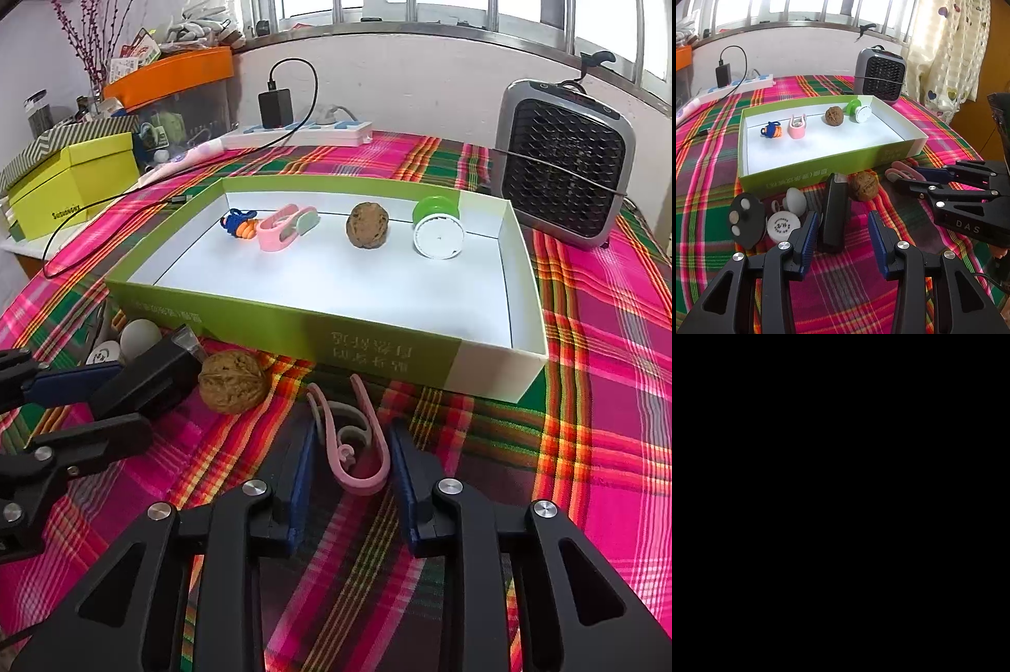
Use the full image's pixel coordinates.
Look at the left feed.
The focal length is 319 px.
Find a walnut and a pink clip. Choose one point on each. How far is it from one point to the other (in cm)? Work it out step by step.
Walnut: at (231, 381), depth ≈ 12.3 cm
Pink clip: at (350, 444), depth ≈ 11.6 cm
Gap in the image plane ≈ 5.3 cm
Depth gap = 12.3 - 11.6 = 0.7 cm
Distance = √(gap in the image plane² + depth gap²) = √(5.3² + 0.7²) = 5.3 cm
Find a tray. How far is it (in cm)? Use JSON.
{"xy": [402, 356], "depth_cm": 12.8}
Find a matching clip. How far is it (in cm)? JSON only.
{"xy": [286, 229], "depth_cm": 20.7}
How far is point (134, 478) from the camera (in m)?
0.115
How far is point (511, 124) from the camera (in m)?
0.176
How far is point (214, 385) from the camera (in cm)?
12.3
